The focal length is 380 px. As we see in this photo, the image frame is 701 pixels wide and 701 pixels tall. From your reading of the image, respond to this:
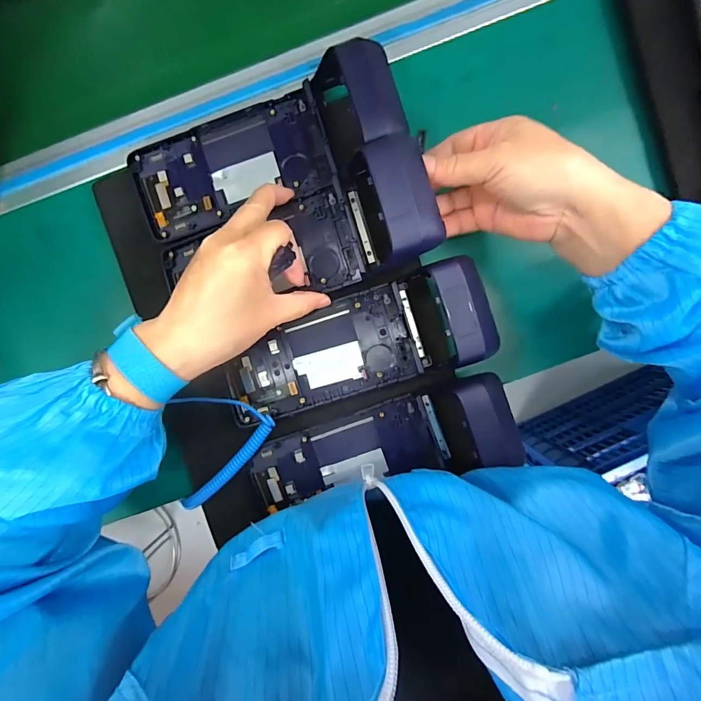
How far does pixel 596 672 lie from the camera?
139 mm

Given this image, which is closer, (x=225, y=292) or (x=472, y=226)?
(x=225, y=292)

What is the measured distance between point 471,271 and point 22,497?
302 millimetres

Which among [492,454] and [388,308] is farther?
[388,308]

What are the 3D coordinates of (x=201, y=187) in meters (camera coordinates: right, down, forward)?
(-0.126, -0.137, 0.323)

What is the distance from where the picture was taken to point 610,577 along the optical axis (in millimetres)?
187

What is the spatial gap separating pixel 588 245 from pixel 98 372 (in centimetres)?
30.8

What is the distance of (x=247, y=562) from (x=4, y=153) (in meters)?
0.42

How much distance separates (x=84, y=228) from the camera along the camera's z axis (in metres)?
0.36

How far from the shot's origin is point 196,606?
219 millimetres

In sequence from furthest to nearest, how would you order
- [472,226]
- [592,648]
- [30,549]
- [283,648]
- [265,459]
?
[265,459] > [472,226] > [30,549] > [283,648] > [592,648]

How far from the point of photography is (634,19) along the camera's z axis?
311 millimetres

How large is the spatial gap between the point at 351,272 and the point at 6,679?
29.1 centimetres

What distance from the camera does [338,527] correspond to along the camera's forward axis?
0.23 m

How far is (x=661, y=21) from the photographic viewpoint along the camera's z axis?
30.4cm

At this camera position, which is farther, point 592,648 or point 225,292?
point 225,292

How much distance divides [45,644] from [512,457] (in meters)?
0.29

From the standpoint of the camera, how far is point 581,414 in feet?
3.37

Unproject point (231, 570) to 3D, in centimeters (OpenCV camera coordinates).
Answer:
(-7.7, 14.3, 24.9)

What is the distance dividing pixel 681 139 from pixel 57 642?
54.0cm

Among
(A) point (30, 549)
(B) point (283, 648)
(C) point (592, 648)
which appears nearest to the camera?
(C) point (592, 648)

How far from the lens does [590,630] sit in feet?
0.55

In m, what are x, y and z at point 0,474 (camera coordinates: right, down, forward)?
(-0.178, 0.063, 0.194)
